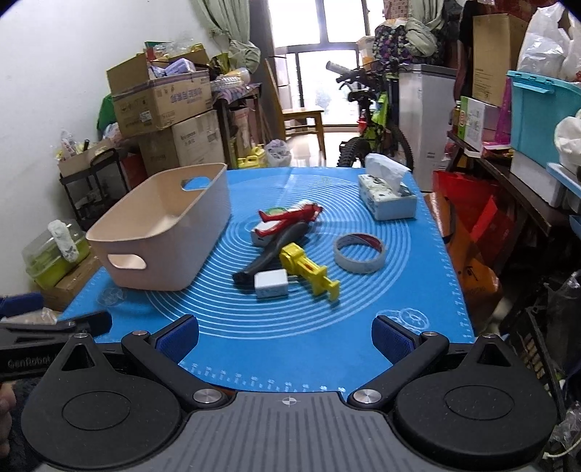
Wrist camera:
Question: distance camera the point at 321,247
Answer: Around 47.4 cm.

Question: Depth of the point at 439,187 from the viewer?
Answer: Around 111.0 cm.

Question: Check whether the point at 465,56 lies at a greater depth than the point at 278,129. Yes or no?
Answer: No.

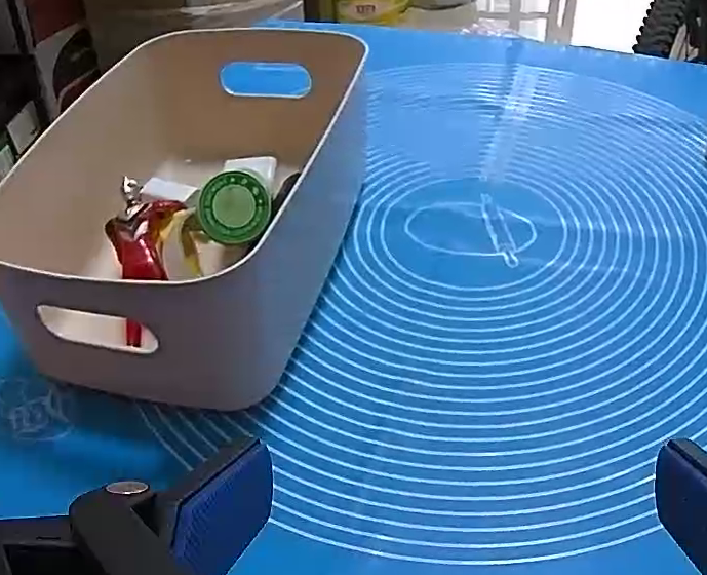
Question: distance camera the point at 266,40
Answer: Around 59.6 cm.

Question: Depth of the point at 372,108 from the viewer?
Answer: Around 71.5 cm.

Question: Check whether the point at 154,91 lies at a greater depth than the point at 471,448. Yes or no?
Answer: Yes.

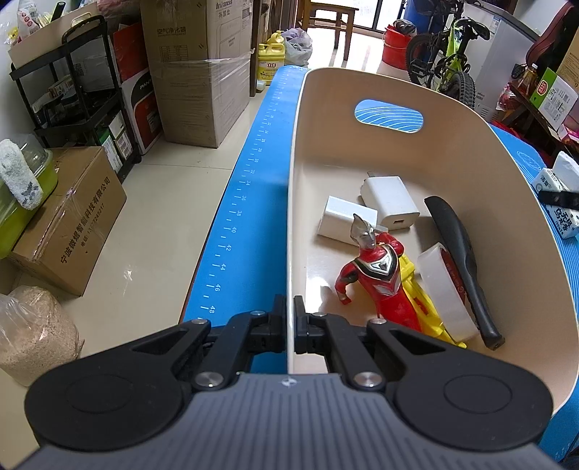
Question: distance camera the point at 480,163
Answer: Around 22.3 cm.

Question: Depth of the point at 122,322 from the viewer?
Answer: Around 59.5 cm.

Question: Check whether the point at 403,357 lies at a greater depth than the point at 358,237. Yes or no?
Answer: No.

